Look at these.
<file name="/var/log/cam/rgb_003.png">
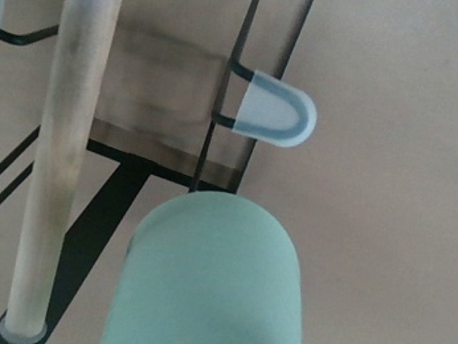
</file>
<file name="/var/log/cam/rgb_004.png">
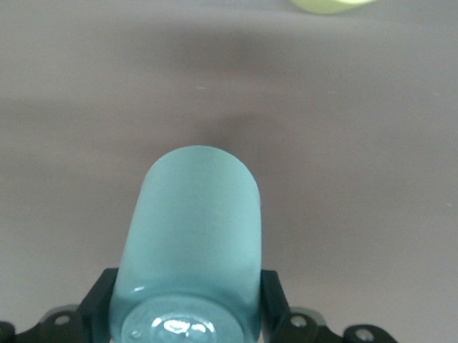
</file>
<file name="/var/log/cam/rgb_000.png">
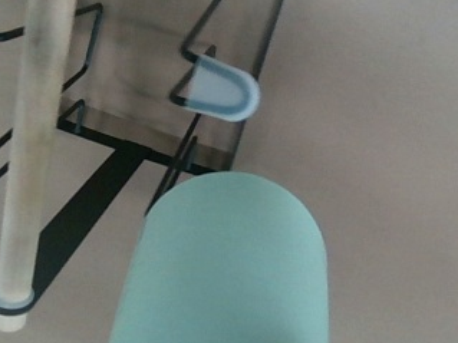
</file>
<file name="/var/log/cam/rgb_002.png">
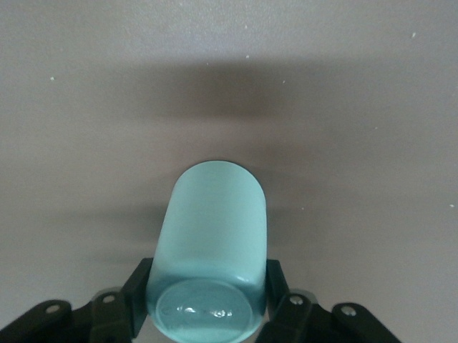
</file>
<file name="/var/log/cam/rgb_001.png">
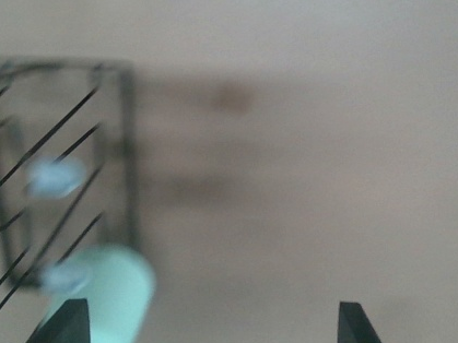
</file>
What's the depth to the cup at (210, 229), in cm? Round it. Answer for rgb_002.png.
13 cm
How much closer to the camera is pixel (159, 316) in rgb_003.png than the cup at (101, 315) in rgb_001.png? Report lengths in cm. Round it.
16 cm
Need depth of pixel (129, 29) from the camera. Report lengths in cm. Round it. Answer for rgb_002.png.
15 cm
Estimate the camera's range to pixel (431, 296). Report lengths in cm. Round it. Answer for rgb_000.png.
40 cm
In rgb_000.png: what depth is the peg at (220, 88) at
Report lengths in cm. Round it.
20 cm
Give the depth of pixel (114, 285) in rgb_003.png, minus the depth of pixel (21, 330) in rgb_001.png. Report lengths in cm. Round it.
-7 cm
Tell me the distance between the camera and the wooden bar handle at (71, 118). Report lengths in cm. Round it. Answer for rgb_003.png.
14 cm
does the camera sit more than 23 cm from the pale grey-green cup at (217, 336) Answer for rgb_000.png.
No
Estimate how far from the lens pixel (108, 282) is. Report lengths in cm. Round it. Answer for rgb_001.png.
32 cm
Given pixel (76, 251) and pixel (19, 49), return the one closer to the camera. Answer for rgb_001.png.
Pixel (19, 49)
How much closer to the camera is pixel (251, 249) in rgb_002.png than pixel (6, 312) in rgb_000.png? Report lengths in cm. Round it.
9 cm
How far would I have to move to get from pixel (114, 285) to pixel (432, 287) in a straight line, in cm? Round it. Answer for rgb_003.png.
24 cm
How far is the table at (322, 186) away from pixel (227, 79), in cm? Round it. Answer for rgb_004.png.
14 cm
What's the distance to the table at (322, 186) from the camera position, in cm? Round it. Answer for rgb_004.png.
35 cm
